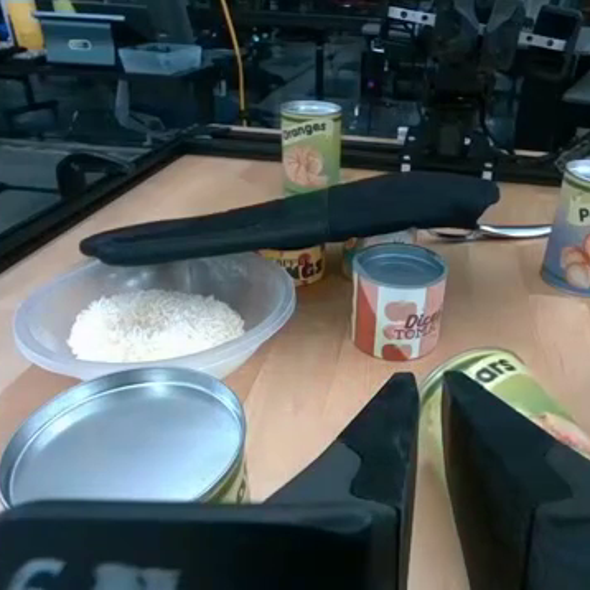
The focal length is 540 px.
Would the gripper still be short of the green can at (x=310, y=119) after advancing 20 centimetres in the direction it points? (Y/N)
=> Y
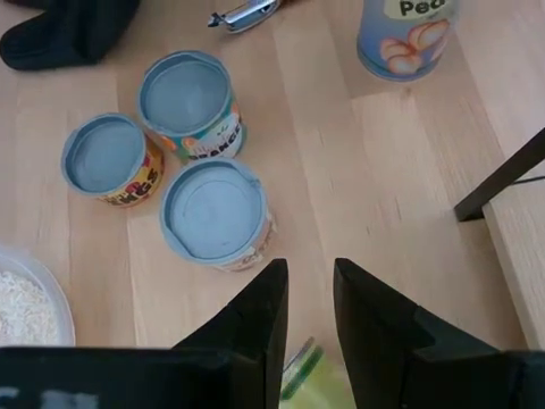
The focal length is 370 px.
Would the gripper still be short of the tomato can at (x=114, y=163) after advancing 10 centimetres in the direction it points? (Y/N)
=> Y
